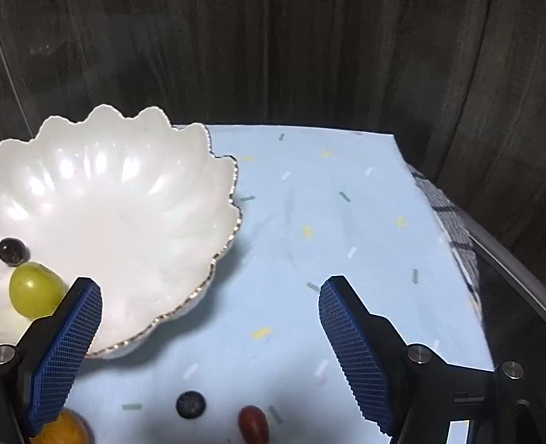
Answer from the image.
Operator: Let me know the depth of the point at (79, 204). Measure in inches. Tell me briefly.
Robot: Estimated at 13.2 inches.
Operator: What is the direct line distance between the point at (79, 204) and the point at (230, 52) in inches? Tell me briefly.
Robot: approx 15.3 inches
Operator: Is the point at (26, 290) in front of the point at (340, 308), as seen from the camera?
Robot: No
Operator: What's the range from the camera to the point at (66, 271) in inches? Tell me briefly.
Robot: About 11.1 inches.
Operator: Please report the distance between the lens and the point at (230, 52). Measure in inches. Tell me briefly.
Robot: 22.4 inches or so.
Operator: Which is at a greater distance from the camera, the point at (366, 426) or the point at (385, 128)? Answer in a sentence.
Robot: I think the point at (385, 128).
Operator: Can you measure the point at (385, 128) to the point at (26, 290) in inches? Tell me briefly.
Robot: Somewhere around 18.5 inches.
